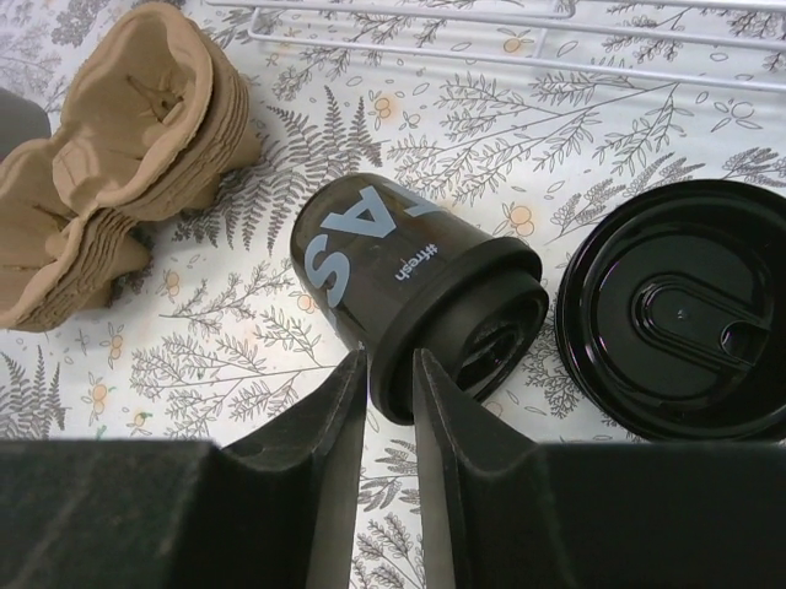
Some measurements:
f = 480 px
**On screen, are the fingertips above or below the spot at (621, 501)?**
The fingertips appear above the spot at (621, 501) in the camera image.

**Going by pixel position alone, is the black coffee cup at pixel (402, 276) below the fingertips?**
No.

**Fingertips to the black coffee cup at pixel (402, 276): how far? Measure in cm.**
3.3cm.

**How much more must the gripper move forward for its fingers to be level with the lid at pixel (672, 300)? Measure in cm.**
That'd be 3.0cm.

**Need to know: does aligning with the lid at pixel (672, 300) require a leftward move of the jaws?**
no

